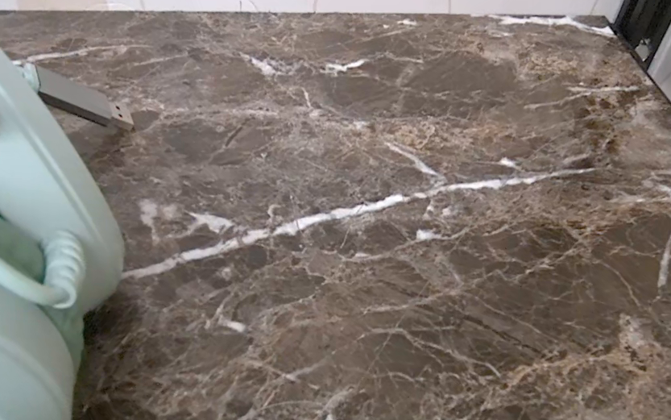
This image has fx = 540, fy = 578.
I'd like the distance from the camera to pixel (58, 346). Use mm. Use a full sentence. Pixel (58, 346) appears at a camera distance of 141 mm.
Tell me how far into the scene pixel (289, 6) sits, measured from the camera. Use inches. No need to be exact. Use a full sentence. From the viewpoint of this photo, pixel (289, 6) is 17 in away.
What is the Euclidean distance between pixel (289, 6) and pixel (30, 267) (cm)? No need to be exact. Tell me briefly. Straight-line distance, pixel (289, 6) to pixel (30, 267): 32 cm.
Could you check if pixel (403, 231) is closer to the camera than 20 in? Yes.
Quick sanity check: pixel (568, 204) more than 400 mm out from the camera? No.
